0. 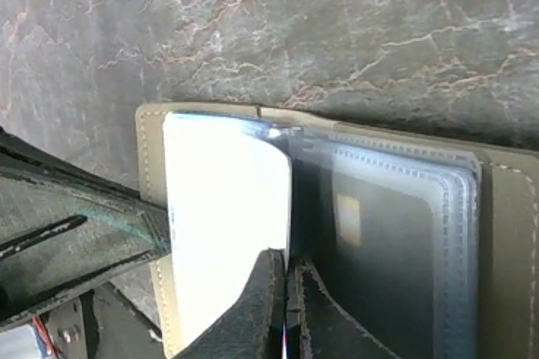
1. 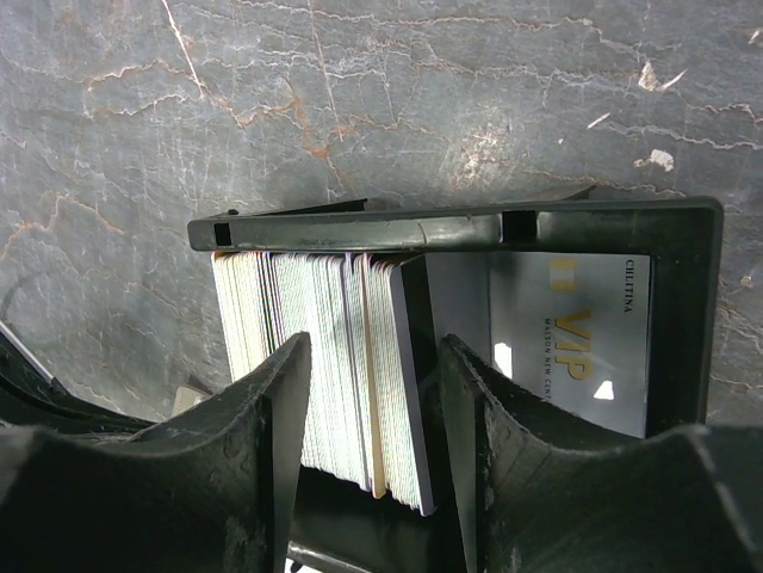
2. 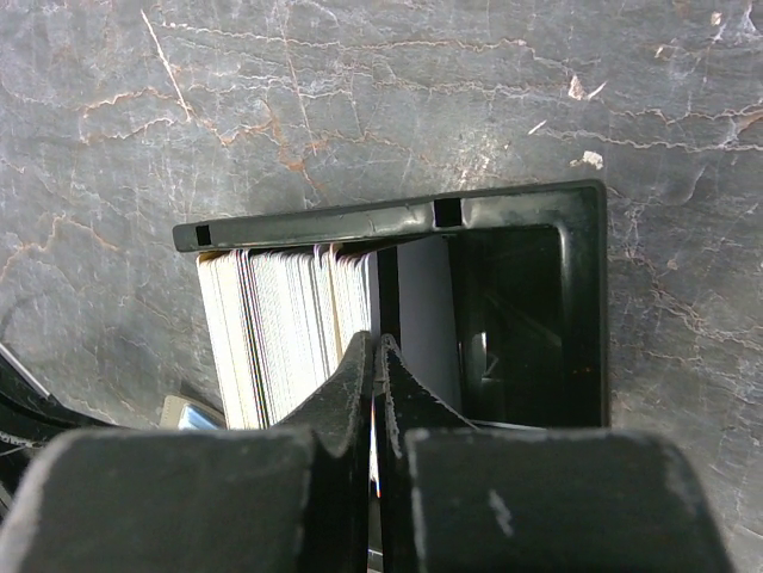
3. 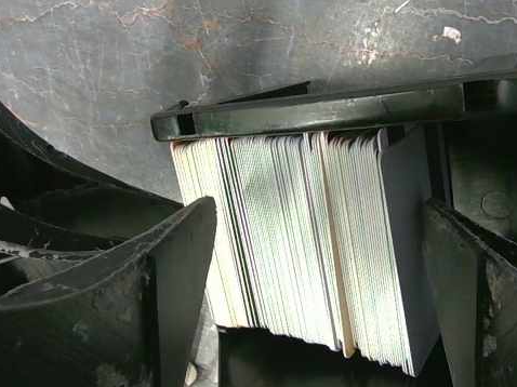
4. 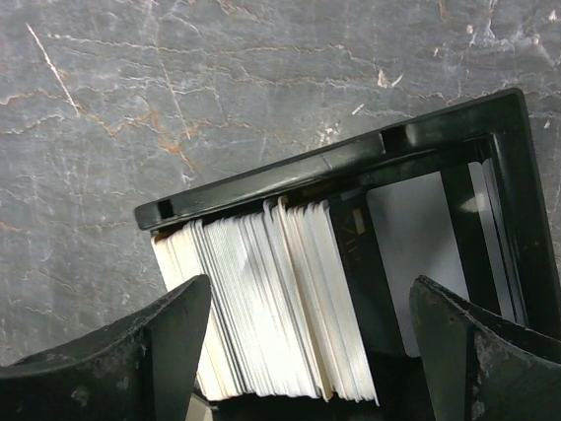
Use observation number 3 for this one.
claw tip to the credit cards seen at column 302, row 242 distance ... 1.7 centimeters
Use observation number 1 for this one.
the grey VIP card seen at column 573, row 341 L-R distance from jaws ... right: 7.3 centimeters
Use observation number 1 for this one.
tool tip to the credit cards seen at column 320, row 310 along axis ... 1.6 centimeters
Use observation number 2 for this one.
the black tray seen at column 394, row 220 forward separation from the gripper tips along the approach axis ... 1.2 centimeters
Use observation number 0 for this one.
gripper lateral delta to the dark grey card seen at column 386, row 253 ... right: 2.3 centimeters
